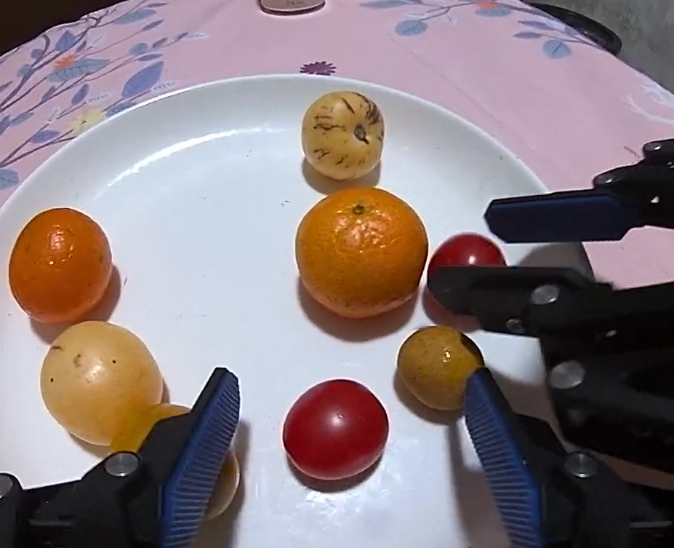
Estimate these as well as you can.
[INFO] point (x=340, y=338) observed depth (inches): 6.6
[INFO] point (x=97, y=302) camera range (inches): 6.4
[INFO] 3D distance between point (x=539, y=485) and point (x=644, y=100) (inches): 13.8
